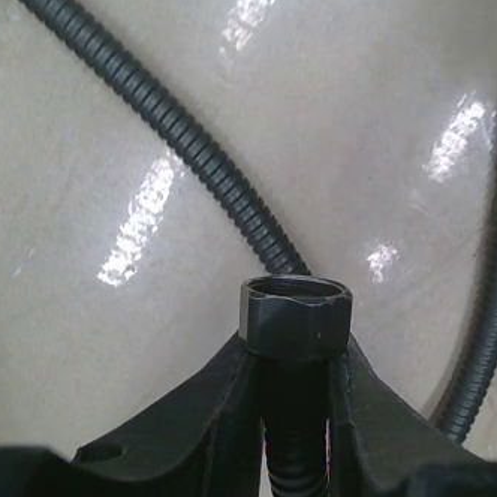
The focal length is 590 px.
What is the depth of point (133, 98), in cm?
19.4
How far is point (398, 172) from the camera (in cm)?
21.5
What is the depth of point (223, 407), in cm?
9.2
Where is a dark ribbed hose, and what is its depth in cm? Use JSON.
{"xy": [83, 26], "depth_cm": 18.8}
